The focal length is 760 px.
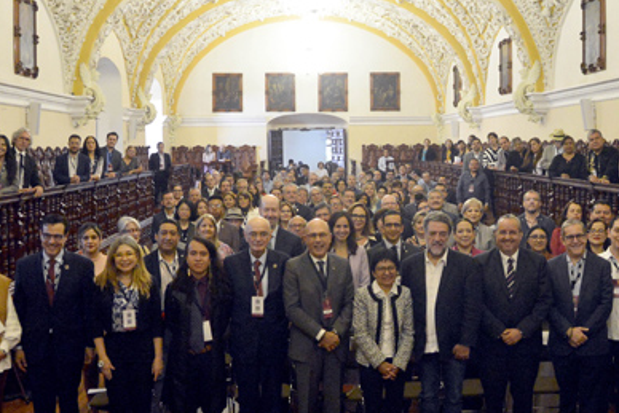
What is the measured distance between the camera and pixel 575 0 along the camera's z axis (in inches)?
573

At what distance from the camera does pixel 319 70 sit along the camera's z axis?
1145 inches

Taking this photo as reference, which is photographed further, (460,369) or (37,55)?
(37,55)

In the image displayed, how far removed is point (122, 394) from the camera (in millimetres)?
5057

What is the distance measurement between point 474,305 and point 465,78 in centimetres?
1883

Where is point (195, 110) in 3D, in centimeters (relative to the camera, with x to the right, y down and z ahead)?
(-425, -359, 2922)

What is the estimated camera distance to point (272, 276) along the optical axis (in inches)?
210

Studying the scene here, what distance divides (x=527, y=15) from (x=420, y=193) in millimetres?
7470

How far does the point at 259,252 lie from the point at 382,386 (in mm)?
1258

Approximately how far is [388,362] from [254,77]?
2498 centimetres

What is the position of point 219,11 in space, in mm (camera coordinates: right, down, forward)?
(-2887, -6298, 25193)

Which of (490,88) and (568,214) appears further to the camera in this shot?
(490,88)

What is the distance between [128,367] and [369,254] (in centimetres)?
178

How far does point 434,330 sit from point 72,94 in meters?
13.6

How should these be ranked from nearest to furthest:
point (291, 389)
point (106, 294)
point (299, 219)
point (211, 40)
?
1. point (106, 294)
2. point (291, 389)
3. point (299, 219)
4. point (211, 40)

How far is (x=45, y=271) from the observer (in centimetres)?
510

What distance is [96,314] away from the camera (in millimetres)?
5015

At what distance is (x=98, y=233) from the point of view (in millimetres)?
5890

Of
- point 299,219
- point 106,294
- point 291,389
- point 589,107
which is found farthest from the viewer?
point 589,107

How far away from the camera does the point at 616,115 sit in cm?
1289

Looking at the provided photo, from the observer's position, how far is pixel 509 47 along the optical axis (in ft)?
60.1

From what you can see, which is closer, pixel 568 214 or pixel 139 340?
pixel 139 340

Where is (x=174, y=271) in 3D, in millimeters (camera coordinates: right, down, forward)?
(-966, 474, 5598)
